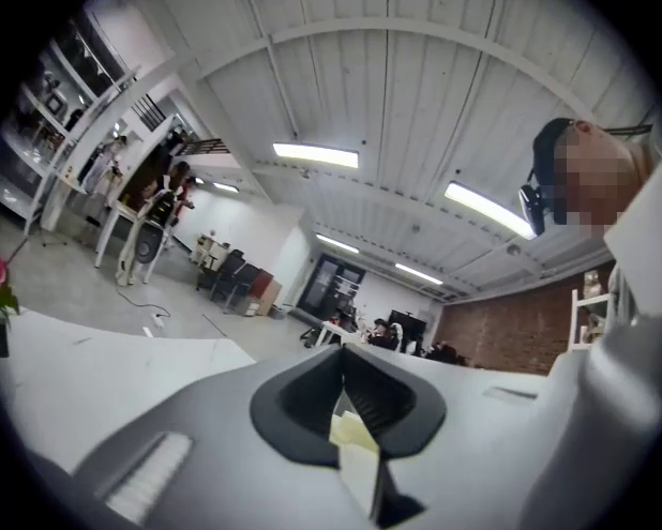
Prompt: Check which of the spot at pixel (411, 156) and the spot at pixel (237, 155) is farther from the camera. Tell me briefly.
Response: The spot at pixel (237, 155), it's more distant.

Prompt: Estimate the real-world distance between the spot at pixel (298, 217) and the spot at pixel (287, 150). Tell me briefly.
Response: Around 2.12m, point to point.

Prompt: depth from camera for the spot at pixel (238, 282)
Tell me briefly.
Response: That's 2.60m.

